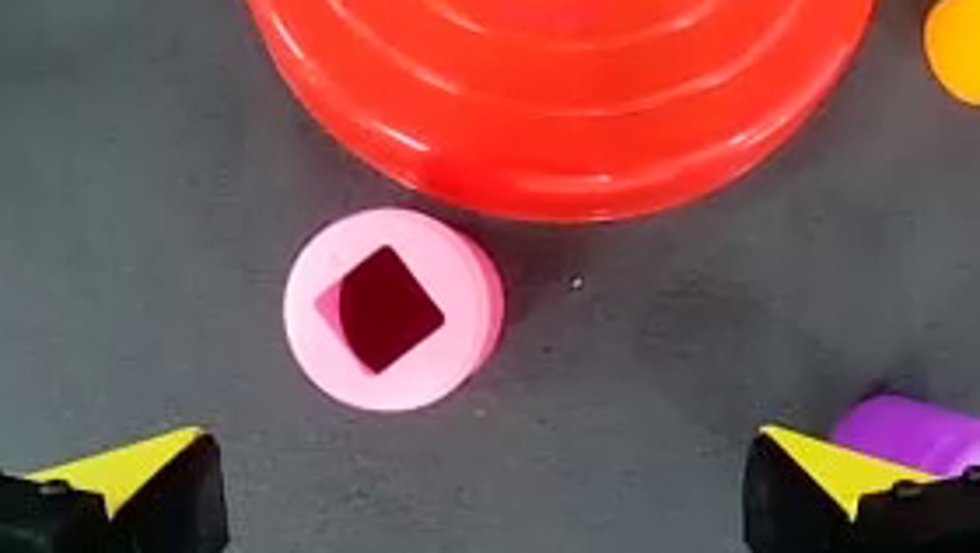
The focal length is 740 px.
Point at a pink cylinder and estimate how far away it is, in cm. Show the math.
Position in the image: (390, 295)
Edges: (317, 235), (463, 381)
Size in pixels = √((463 - 317)² + (381 - 235)²) = 206 px
Actual size ≈ 3.5 cm
Depth = focal length · actual size / size in pixels = 740 · 3.5 / 206 = 12.6 cm
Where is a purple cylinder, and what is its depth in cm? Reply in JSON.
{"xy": [901, 432], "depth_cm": 14.0}
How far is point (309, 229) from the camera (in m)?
0.17
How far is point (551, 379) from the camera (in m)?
0.17
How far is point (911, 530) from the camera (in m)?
0.07
